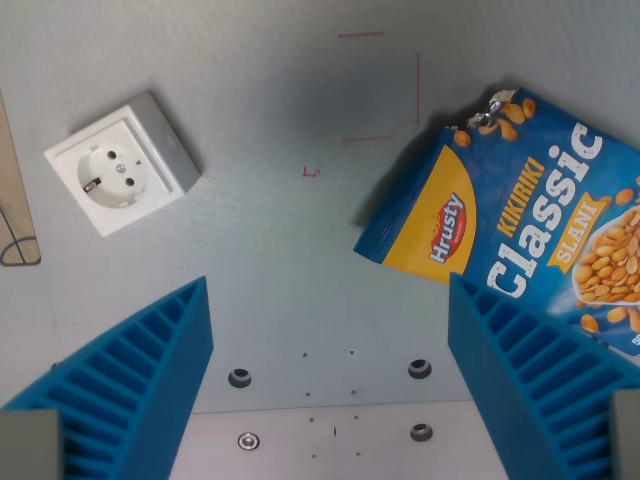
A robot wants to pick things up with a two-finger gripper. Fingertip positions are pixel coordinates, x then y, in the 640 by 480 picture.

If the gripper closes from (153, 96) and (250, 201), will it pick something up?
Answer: No

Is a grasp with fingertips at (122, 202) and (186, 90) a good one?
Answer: No

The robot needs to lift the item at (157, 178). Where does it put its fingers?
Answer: [[84, 105], [171, 213]]

